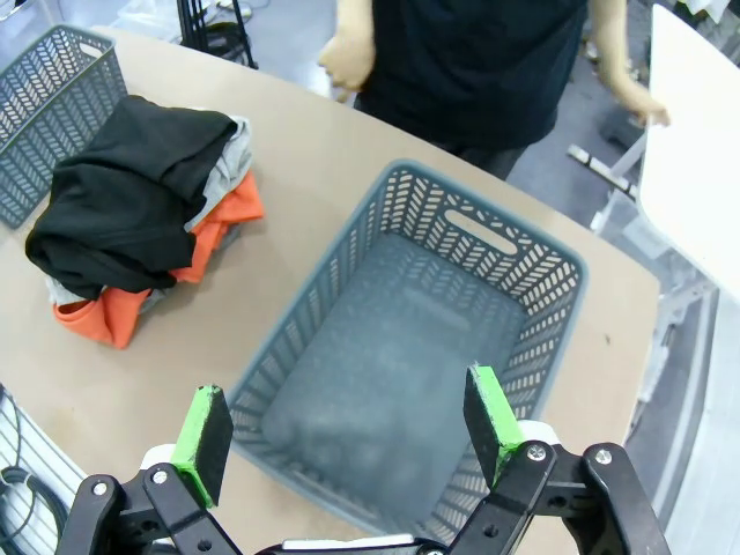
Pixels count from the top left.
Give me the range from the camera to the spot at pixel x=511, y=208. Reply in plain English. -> Maybe 53 cm.
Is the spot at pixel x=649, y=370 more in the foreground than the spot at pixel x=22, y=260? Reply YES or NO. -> NO
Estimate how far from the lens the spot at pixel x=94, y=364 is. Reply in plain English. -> About 41 cm from the camera.
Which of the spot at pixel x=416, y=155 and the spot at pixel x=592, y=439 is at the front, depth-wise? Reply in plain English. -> That's the spot at pixel x=592, y=439.
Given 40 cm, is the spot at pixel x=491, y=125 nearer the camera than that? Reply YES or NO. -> NO
